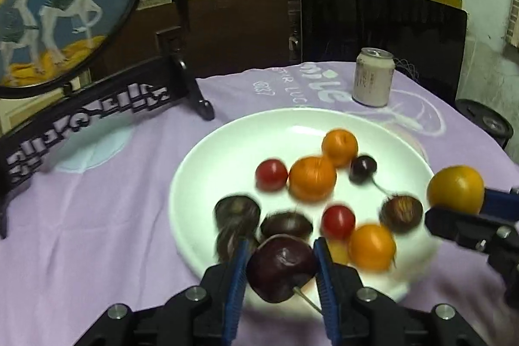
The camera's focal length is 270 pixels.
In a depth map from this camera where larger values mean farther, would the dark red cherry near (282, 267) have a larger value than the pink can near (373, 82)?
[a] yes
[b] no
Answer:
b
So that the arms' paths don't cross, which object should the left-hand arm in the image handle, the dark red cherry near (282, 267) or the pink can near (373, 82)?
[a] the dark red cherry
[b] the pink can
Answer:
a
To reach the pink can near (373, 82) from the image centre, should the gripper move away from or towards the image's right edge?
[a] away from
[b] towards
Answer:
b
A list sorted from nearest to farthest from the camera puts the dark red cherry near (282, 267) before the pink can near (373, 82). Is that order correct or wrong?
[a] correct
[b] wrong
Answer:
a
